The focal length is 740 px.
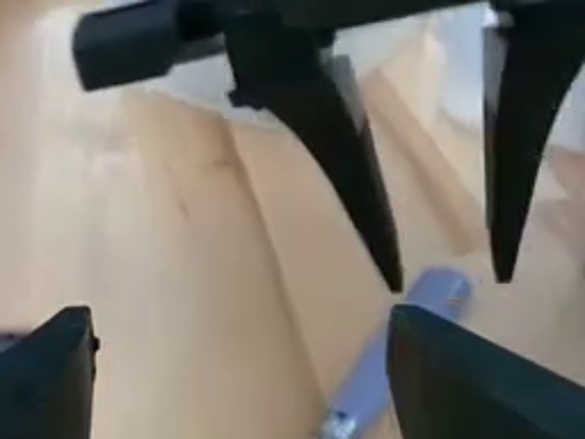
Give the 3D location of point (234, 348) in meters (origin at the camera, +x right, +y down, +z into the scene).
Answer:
(-0.021, 0.045, 0.258)

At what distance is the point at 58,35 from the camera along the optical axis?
430 millimetres

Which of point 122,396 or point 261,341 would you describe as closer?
point 122,396

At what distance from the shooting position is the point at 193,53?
0.206 metres

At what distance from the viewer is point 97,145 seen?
34.5cm

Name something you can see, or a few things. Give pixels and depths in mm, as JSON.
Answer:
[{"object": "lavender handle", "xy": [364, 392], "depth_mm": 241}]

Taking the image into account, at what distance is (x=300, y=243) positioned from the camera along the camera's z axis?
0.302m

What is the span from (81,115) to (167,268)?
0.398 feet

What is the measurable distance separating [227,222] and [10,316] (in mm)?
96

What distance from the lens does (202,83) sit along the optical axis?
0.366 m

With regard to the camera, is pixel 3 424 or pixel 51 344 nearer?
pixel 3 424

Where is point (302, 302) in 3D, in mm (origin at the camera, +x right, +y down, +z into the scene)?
(3, 31, 277)

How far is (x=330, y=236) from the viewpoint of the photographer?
306 millimetres

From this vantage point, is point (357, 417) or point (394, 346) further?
point (357, 417)

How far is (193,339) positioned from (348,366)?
0.054m

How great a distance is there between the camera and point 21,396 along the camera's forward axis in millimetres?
71

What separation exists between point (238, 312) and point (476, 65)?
0.162 m

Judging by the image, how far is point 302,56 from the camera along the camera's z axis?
19.5cm
